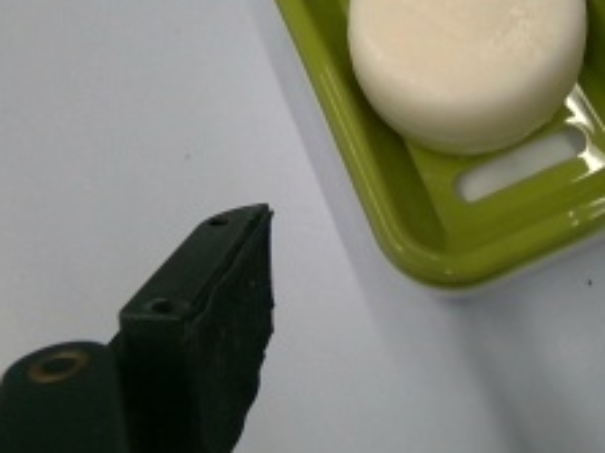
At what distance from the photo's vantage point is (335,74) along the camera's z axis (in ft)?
0.537

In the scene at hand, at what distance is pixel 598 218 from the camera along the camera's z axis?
136 mm

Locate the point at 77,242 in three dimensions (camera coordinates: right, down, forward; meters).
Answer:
(-0.075, 0.005, 0.215)

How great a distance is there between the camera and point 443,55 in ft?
0.473

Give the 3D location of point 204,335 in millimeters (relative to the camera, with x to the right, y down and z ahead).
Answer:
(-11, 13, 74)

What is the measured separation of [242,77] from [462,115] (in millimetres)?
94

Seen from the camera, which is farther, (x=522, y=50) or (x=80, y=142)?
(x=80, y=142)

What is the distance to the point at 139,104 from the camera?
0.730ft

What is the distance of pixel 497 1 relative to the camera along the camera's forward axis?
14.3 cm

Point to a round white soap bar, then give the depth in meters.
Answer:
(467,28), 0.144 meters

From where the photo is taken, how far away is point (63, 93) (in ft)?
0.763

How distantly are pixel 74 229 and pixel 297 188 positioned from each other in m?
0.079

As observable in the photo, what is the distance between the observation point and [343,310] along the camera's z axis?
18.3cm

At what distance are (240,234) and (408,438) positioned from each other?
106mm

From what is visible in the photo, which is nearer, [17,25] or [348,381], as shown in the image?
[348,381]

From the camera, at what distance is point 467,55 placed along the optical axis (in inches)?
5.61

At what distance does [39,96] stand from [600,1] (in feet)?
0.655

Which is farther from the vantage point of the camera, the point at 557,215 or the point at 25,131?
the point at 25,131
